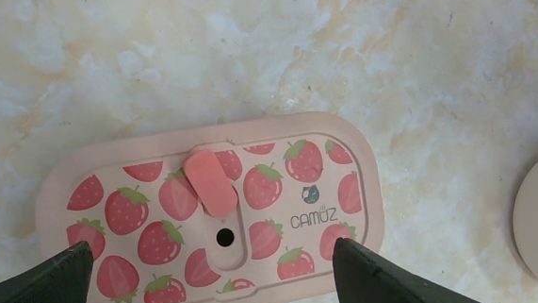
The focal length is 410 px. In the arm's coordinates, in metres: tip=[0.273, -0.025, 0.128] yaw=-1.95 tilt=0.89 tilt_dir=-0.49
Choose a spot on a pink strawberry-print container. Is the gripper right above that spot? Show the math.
Pink strawberry-print container: at (192, 267)
Spot straight below the gripper: (198, 234)
Error right in the picture ≈ -0.004 m
Error up in the picture ≈ -0.018 m
Picture right, in the arm's axes = (cos(yaw), sin(yaw)) = (cos(-1.95), sin(-1.95)) = (-0.370, -0.929)
Picture up, in the arm's axes = (-sin(yaw), cos(yaw)) = (0.929, -0.370)
Move = error right × picture right + error up × picture up = -0.004 × (-0.370, -0.929) + (-0.018) × (0.929, -0.370) = (-0.015, 0.010) m
Target = tip + move = (0.273, -0.025) + (-0.015, 0.010) = (0.258, -0.015) m
Length of the move = √((-0.015)² + 0.010²) = 0.018 m
Lined up (within 0.02 m)? 0.018 < 0.02, so yes
